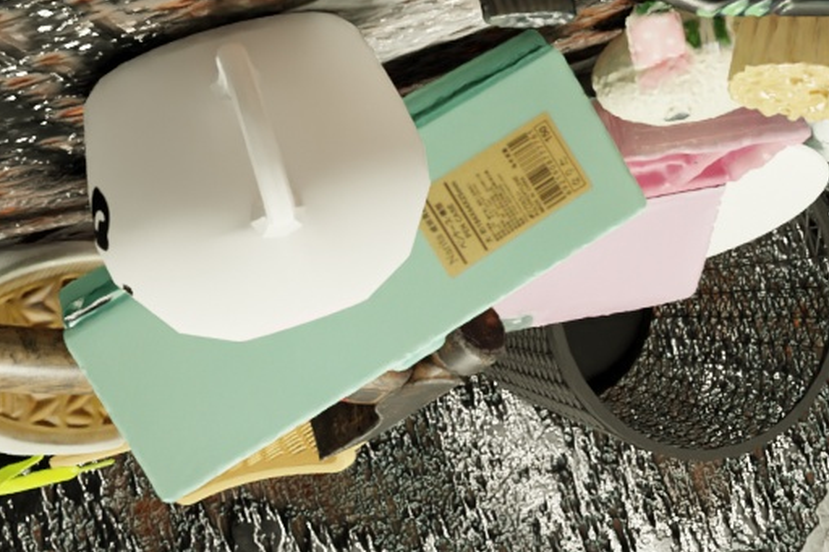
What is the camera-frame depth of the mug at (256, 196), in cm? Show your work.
Opposite edges: (86, 176), (430, 176)
True size across the view ≈ 9.1 cm
Apparent size = 430 − 86 = 344 px
Focal length ≈ 1490 px
Distance from the camera = focal length × true size ÷ apparent size = 1490 × 9.1 ÷ 344 = 39.4 cm
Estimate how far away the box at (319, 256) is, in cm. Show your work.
Opposite edges: (67, 349), (563, 57)
True size across the view ≈ 19.2 cm
Apparent size = √((563 − 67)² + (349 − 57)²) = 576 px
Distance from the camera = focal length × true size ÷ apparent size = 1490 × 19.2 ÷ 576 = 49.7 cm
